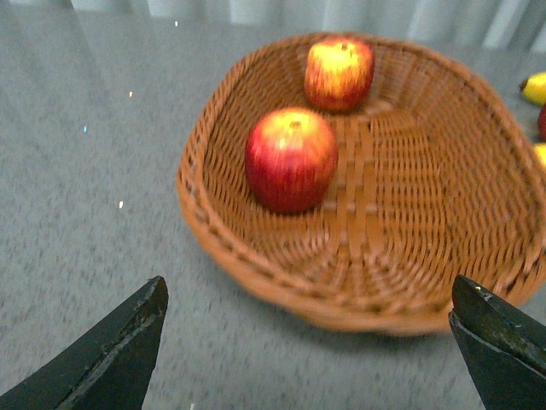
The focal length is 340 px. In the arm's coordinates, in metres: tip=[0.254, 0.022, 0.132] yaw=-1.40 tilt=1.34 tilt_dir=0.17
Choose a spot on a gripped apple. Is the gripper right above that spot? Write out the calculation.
Gripped apple: pixel (291, 149)
Spot straight below the gripper: (282, 406)
Error right in the image ~ 0.005 m
Error up in the image ~ 0.132 m
Image right, in the arm's axes = (cos(yaw), sin(yaw)) = (cos(-1.40), sin(-1.40)) = (0.170, -0.985)
Image up, in the arm's axes = (-sin(yaw), cos(yaw)) = (0.985, 0.170)
Move = error right * image right + error up * image up = 0.005 * (0.170, -0.985) + 0.132 * (0.985, 0.170) = (0.131, 0.018) m
Goal = tip + move = (0.254, 0.022) + (0.131, 0.018) = (0.385, 0.040) m
Distance to move = sqrt(0.131**2 + 0.018**2) = 0.132 m
Lined up (within 0.02 m)? 0.132 >= 0.02, so no
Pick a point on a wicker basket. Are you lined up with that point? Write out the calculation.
Wicker basket: pixel (435, 198)
Spot straight below the gripper: (282, 406)
Error right in the image ~ 0.126 m
Error up in the image ~ 0.149 m
Image right, in the arm's axes = (cos(yaw), sin(yaw)) = (cos(-1.40), sin(-1.40)) = (0.170, -0.985)
Image up, in the arm's axes = (-sin(yaw), cos(yaw)) = (0.985, 0.170)
Move = error right * image right + error up * image up = 0.126 * (0.170, -0.985) + 0.149 * (0.985, 0.170) = (0.168, -0.099) m
Goal = tip + move = (0.254, 0.022) + (0.168, -0.099) = (0.422, -0.077) m
Distance to move = sqrt(0.168**2 + (-0.099)**2) = 0.195 m
Lined up (within 0.02 m)? 0.195 >= 0.02, so no
